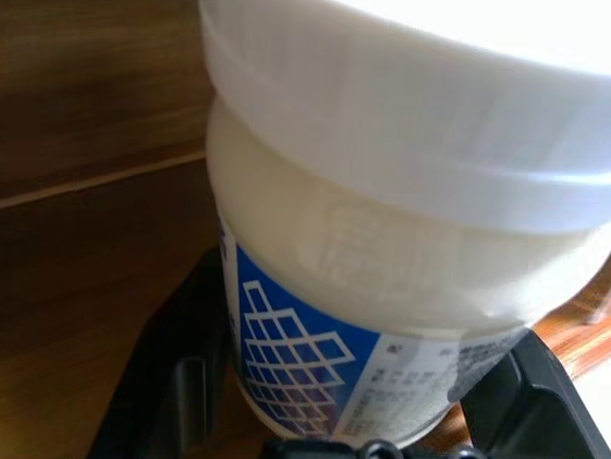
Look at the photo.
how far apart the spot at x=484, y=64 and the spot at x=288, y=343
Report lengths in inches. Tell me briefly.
2 in
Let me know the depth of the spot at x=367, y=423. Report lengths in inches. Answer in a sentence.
I'd say 3 in.
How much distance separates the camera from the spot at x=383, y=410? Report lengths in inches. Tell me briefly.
Close to 3 in.
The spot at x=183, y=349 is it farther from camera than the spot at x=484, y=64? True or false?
True
